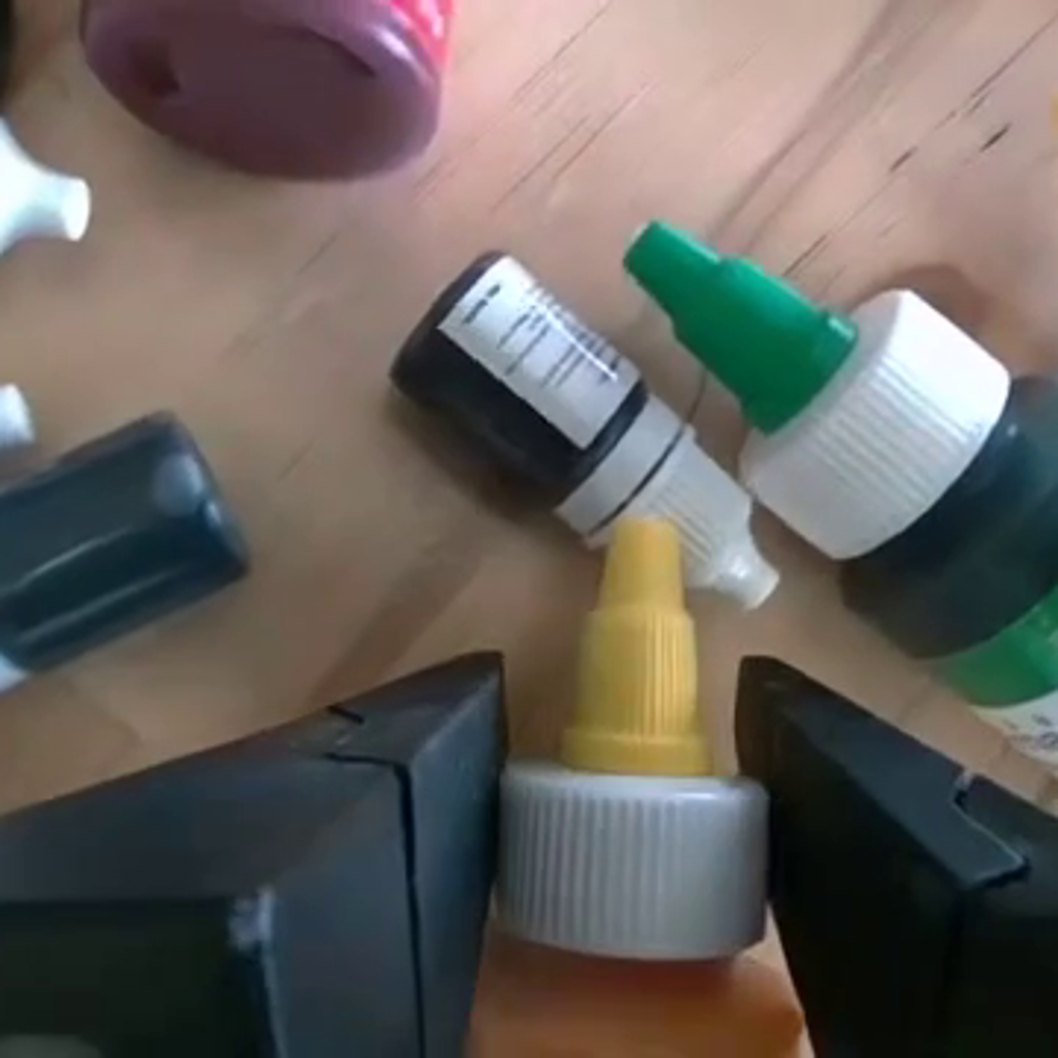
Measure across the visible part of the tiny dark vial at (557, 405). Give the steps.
Physical size: about 4.6 cm
Edge pixels: (434, 306), (777, 583)
Size in pixels = sqrt((777 - 434)^2 + (583 - 306)^2) = 441 px
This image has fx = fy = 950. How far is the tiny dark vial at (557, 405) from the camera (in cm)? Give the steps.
Depth = focal length * physical size / size in pixels = 950 * 4.6 / 441 = 9.9 cm
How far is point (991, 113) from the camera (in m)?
0.129
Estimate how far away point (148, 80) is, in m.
0.095
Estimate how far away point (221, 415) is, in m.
0.102
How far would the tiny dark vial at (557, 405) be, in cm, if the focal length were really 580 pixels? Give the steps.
Depth = focal length * physical size / size in pixels = 580 * 4.6 / 441 = 6.0 cm
